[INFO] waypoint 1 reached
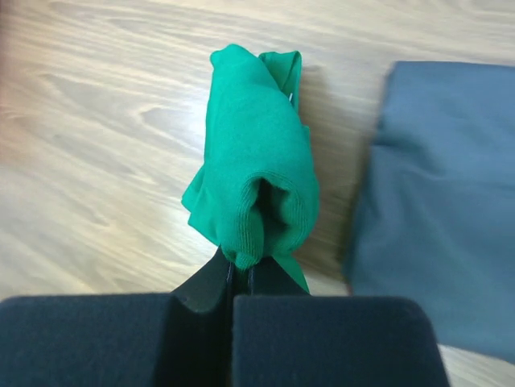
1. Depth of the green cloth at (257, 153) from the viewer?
11.5 cm
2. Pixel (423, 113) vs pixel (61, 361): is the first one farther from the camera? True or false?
true
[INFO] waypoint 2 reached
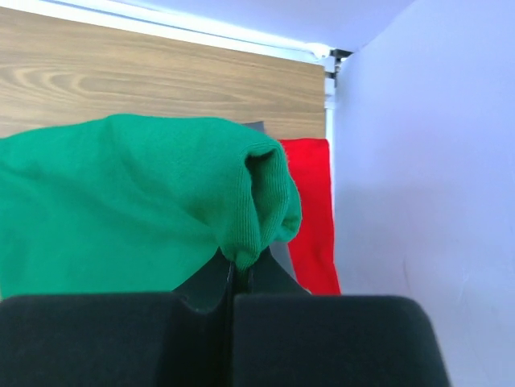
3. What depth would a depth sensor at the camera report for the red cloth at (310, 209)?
32.8 cm
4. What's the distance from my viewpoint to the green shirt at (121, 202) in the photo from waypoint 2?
17.6 cm
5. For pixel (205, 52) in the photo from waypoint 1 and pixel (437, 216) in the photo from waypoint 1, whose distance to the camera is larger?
pixel (205, 52) in the photo from waypoint 1
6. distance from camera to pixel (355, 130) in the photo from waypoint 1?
28.8 cm
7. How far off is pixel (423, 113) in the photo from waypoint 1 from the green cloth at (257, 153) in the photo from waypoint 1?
15.5 cm
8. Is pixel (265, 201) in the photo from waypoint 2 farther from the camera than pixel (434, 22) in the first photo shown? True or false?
false
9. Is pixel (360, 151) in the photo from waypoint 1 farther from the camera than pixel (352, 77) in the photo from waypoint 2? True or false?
false
